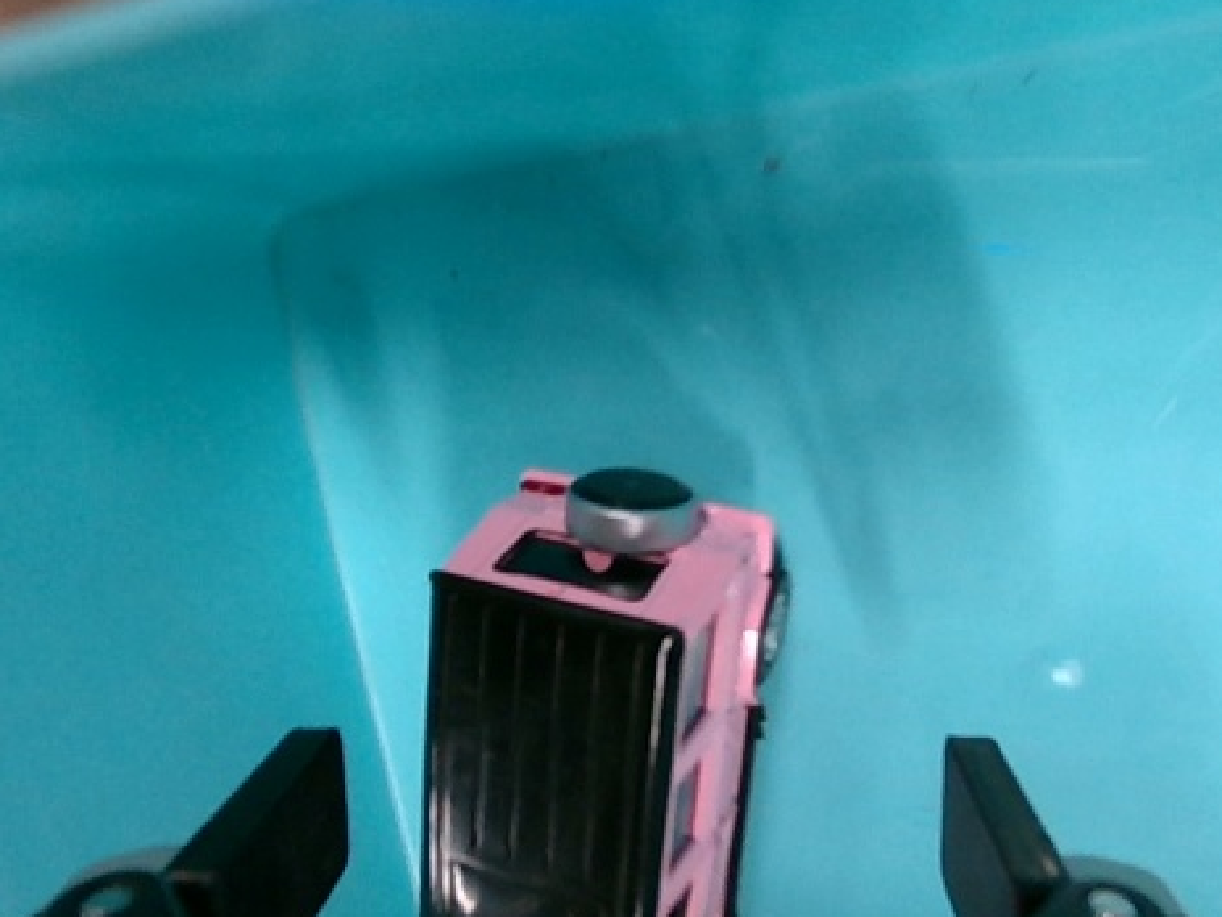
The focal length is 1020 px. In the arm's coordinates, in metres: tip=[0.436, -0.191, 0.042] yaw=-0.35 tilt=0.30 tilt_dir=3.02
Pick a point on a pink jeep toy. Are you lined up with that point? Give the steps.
Pink jeep toy: at (596, 762)
Going straight down, the gripper lands at: (657, 750)
Gap right in the image ~ -0.011 m
Gap up in the image ~ -0.004 m
Image right, in the arm's axes = (cos(yaw), sin(yaw)) = (cos(-0.35), sin(-0.35)) = (0.939, -0.343)
Image up, in the arm's axes = (-sin(yaw), cos(yaw)) = (0.343, 0.939)
Move = gap right * image right + gap up * image up = -0.011 * (0.939, -0.343) + (-0.004) * (0.343, 0.939) = (-0.012, 0.000) m
New position = tip + move = (0.436, -0.191) + (-0.012, 0.000) = (0.424, -0.191) m
Length of the move = sqrt((-0.012)**2 + 0.000**2) = 0.012 m
Lined up (within 0.02 m)? 0.012 < 0.02, so yes
